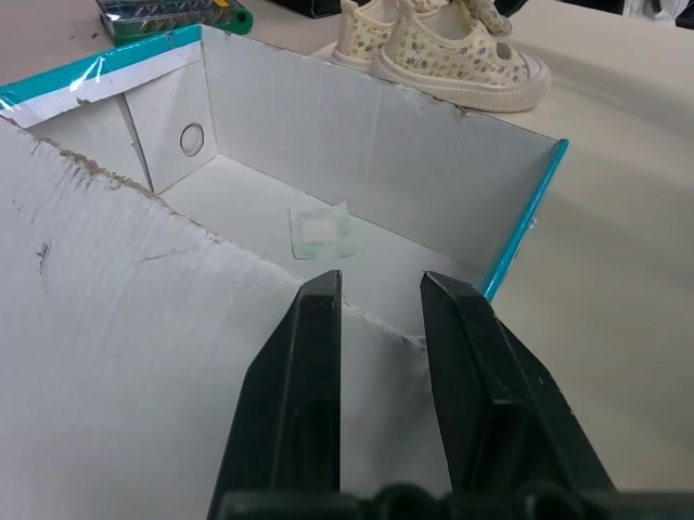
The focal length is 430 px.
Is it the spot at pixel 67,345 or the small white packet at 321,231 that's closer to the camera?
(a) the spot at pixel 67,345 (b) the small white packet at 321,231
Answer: (a)
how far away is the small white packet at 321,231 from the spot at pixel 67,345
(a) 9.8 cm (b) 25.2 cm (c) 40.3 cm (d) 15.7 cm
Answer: (d)
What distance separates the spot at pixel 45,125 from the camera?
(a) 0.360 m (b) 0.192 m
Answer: (b)
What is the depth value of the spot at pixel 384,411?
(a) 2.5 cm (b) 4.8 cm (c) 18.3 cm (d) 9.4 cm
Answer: (d)
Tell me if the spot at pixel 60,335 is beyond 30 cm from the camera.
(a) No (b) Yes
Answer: (a)
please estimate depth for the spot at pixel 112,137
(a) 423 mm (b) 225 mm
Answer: (b)
